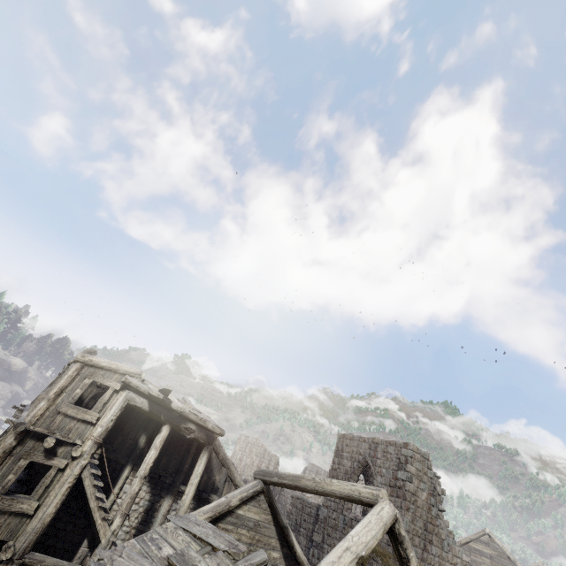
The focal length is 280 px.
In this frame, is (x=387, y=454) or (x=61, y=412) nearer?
(x=61, y=412)

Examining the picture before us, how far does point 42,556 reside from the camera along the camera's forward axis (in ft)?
29.1

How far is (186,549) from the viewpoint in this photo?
5965mm

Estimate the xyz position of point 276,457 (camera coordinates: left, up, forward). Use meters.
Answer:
(1.03, -27.23, 44.12)

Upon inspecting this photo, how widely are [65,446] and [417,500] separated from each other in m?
17.0

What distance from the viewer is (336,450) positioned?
2014 cm

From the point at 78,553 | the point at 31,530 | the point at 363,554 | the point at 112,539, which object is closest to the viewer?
the point at 363,554

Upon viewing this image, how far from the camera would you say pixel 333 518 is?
56.7 feet

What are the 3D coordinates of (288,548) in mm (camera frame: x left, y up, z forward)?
(-200, -9251, 9852)

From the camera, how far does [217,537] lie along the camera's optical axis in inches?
256

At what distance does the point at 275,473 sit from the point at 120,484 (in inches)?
297

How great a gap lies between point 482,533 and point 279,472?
24.9 metres

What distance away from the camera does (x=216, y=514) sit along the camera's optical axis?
325 inches

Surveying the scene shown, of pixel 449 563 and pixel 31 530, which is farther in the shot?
pixel 449 563

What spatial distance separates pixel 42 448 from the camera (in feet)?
31.8

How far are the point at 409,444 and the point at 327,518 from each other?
7064 millimetres

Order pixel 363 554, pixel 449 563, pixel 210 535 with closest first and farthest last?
pixel 363 554
pixel 210 535
pixel 449 563

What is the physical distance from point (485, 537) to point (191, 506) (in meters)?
24.2

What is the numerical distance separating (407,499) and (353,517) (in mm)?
3615

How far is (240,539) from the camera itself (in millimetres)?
8742

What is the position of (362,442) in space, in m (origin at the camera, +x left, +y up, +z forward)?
(-5.30, -10.68, 18.94)

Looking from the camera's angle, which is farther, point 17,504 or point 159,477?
point 159,477

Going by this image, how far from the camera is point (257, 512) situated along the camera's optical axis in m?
9.41
